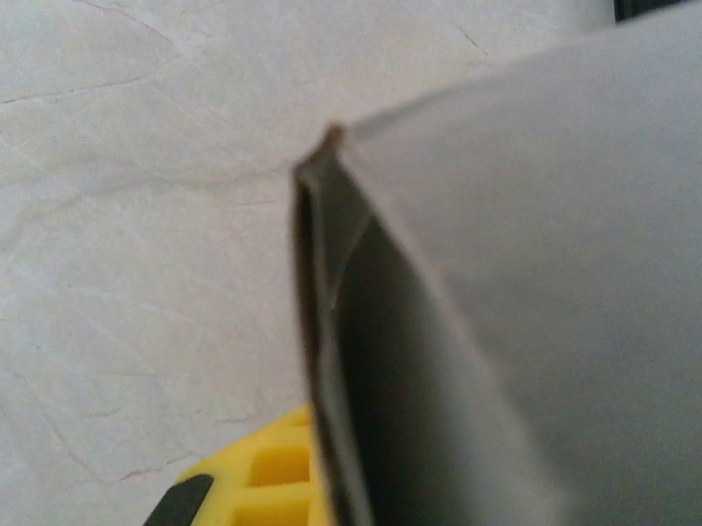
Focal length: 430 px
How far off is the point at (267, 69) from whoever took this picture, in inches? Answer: 8.1 inches
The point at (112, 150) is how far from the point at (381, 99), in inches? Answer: 5.2 inches
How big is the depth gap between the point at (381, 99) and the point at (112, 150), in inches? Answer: 1.6 inches
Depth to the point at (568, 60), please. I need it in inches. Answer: 10.2 inches
